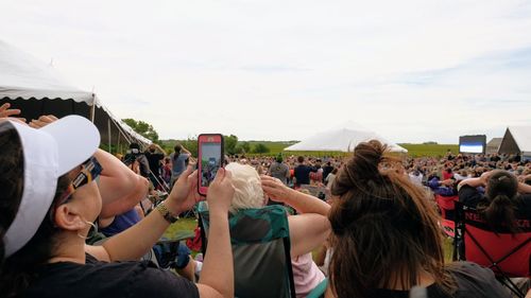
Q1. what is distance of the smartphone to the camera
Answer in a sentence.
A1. The camera is 1.41 m from the smartphone.

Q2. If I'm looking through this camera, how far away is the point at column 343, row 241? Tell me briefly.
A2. About 1.35 m.

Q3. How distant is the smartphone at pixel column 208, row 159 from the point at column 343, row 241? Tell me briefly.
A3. Close to 0.38 m.

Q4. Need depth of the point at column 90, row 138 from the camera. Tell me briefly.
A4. 1.22 m.

